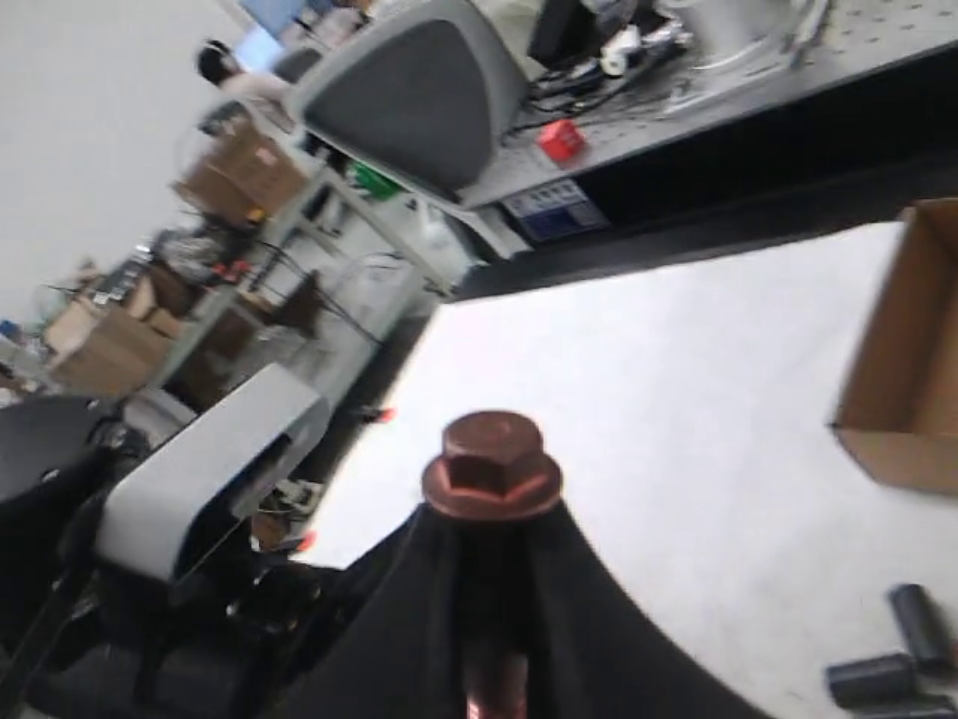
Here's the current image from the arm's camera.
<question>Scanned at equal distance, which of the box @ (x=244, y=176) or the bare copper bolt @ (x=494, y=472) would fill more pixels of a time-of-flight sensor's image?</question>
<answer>the box</answer>
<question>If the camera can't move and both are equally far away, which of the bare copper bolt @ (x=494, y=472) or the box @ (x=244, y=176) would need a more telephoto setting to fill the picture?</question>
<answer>the bare copper bolt</answer>
